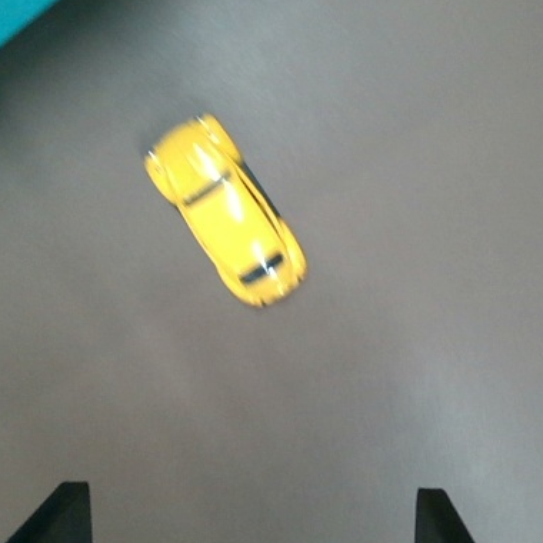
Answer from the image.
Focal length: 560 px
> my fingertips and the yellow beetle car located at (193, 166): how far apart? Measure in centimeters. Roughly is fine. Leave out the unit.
18
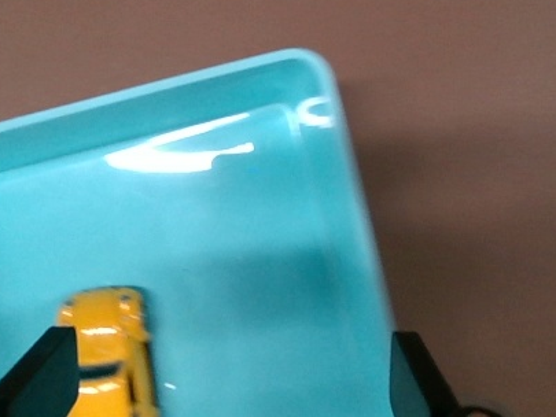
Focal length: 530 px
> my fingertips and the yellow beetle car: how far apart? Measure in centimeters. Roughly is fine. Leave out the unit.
15
